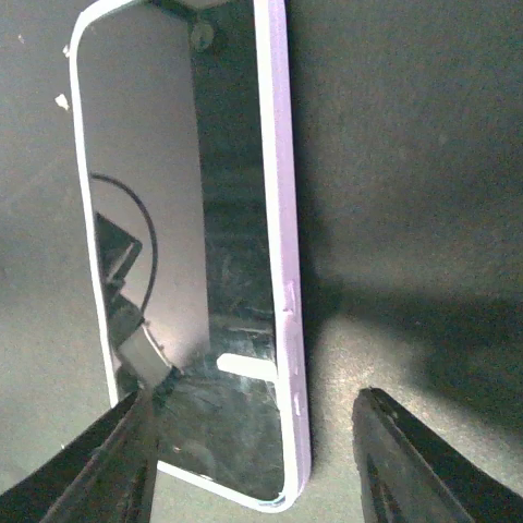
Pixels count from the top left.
**Question:** How far off is the phone @ (228, 218) from the hand's fingertips (inches)?
**Answer:** 1.9 inches

